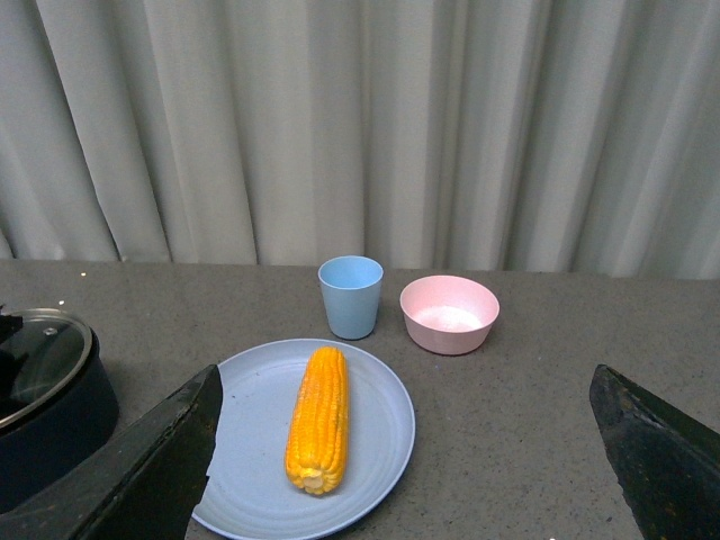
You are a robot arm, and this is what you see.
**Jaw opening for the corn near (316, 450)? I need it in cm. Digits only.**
4.8

